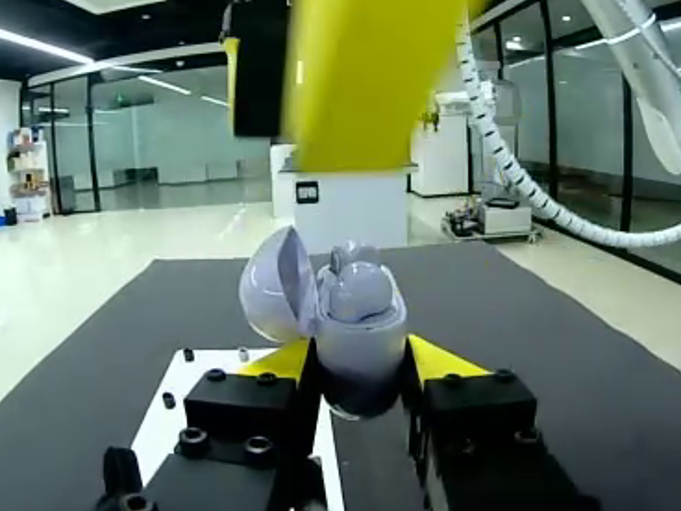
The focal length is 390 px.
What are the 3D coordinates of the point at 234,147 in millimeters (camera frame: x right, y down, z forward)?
(-1418, -1382, 4856)

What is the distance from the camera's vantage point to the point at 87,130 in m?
4.68

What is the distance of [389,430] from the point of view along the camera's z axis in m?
0.29

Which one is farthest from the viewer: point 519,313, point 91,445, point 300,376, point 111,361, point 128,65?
point 128,65

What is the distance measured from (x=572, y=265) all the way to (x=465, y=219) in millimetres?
956

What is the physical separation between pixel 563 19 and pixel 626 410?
3684 mm

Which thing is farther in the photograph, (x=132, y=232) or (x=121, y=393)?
(x=132, y=232)

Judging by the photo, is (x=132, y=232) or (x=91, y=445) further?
(x=132, y=232)

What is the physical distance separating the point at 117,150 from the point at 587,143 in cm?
570.8

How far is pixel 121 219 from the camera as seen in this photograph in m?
4.32

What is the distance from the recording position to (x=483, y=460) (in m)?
0.07

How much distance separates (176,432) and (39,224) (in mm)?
5758

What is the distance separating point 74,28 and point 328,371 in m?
5.31

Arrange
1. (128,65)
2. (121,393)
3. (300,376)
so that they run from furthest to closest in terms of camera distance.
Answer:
(128,65), (121,393), (300,376)

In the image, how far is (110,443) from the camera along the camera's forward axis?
256 millimetres

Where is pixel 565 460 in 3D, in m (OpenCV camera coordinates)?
(0.154, 0.155, 0.218)

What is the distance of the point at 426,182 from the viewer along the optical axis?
435.7 cm

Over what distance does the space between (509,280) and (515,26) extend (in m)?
3.96

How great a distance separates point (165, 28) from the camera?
3994 mm

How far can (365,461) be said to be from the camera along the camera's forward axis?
255 mm

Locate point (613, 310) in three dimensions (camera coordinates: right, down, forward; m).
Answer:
(1.445, 0.355, 1.718)

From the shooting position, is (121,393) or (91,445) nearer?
(91,445)

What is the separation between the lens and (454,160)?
4218 millimetres
